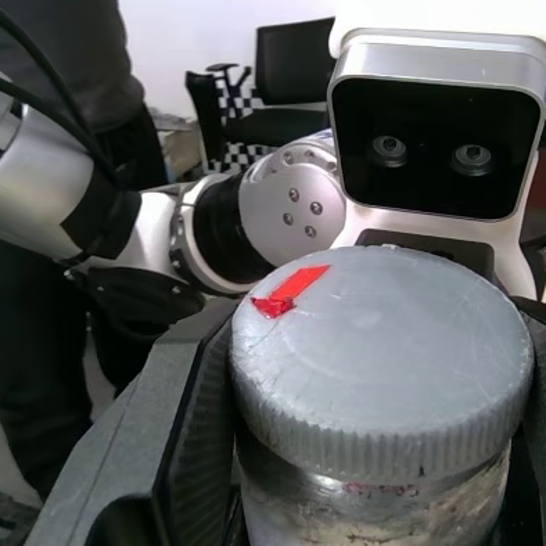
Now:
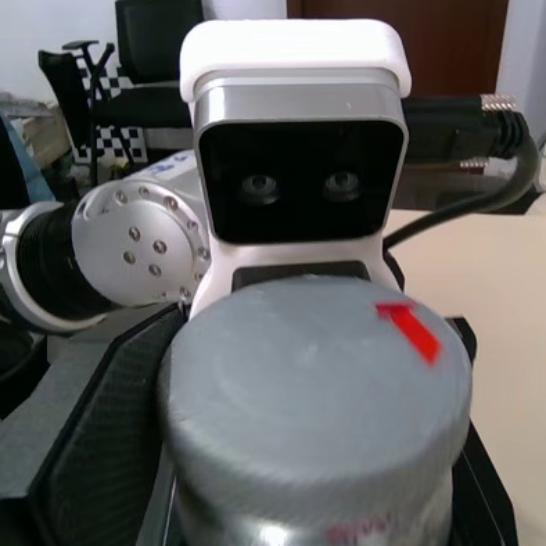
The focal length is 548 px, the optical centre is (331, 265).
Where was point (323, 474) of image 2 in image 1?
moved
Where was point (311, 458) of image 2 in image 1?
moved
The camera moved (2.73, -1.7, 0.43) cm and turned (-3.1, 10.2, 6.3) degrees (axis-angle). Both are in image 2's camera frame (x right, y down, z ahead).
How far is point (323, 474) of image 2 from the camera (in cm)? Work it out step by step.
Match in image 1: it moved, so can't triangulate
Estimated depth ≈ 6.5 cm
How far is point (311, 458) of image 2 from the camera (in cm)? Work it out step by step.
Match in image 1: it moved, so can't triangulate
Estimated depth ≈ 6.7 cm
